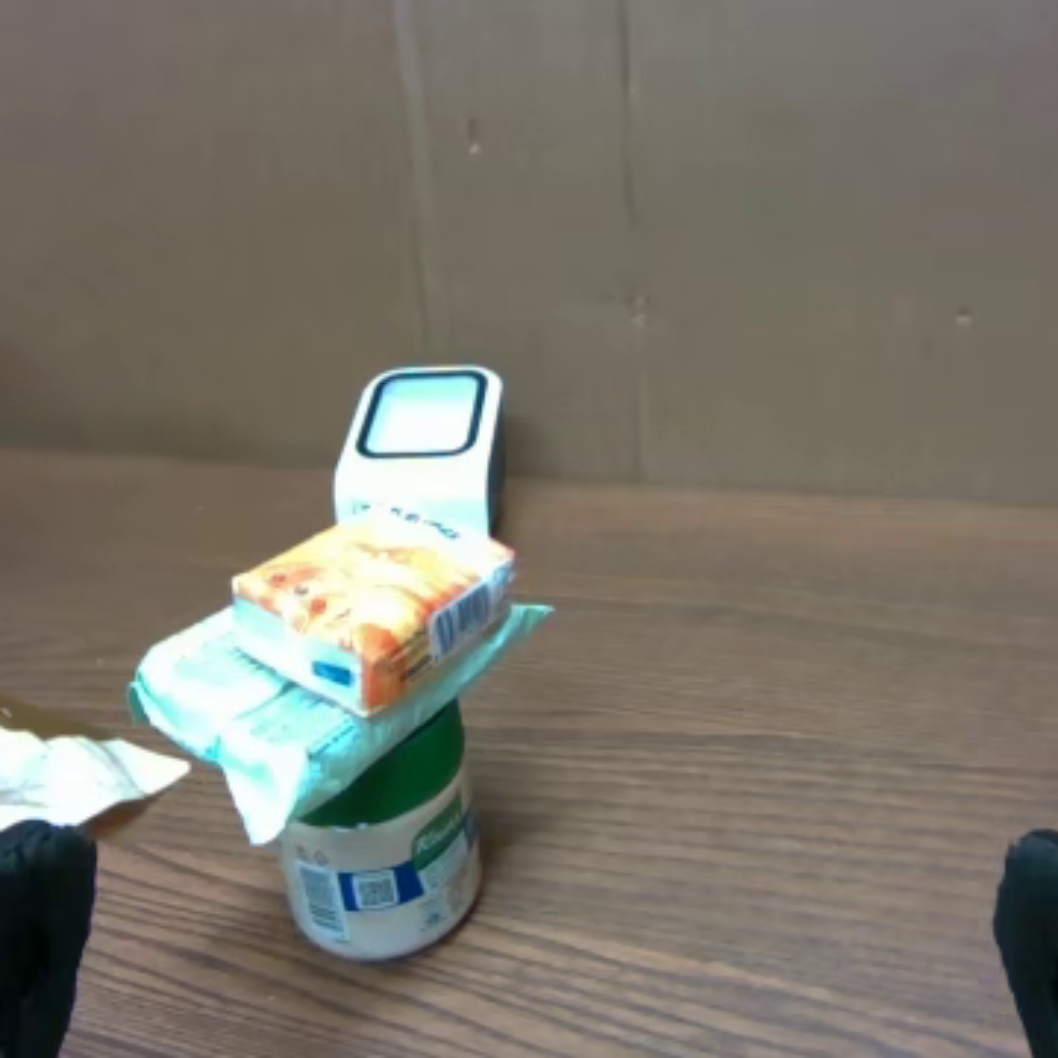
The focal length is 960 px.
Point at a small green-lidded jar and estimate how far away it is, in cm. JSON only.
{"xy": [377, 847], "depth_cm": 28.9}
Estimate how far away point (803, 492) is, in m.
0.622
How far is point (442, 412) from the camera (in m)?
0.577
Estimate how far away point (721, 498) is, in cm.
62.2
